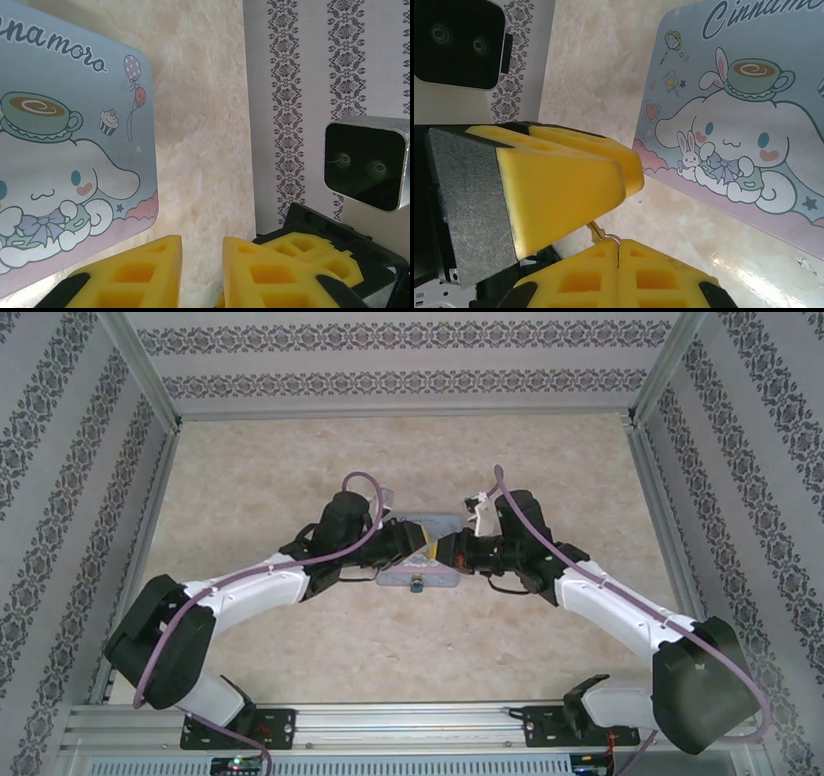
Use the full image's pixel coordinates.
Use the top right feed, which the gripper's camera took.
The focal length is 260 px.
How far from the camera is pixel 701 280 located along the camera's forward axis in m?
0.063

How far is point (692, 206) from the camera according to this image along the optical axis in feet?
0.844

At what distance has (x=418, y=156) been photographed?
0.099 meters

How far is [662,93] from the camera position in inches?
7.80

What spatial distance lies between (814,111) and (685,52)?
0.308ft

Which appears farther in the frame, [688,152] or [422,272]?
[688,152]

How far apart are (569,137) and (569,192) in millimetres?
43

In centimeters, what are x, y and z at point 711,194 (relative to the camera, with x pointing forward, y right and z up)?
(15.7, 5.6, -2.5)

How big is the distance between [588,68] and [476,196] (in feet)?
1.355

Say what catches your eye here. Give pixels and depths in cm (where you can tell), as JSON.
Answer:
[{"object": "pale blue tin", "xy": [735, 127], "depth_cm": 14.7}, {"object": "small metal key", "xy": [603, 235]}, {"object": "beige worktop", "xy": [591, 55], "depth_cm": 45.4}]

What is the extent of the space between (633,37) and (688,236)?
269 millimetres

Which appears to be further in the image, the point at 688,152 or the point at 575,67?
the point at 575,67

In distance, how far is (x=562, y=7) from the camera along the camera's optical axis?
58.6 centimetres

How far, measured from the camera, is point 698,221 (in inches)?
9.82

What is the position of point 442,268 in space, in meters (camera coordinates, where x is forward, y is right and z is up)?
(0.105, -0.073, -0.048)

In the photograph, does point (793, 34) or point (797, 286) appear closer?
point (793, 34)

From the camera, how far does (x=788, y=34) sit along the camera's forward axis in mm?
128

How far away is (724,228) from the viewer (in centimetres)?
22.8
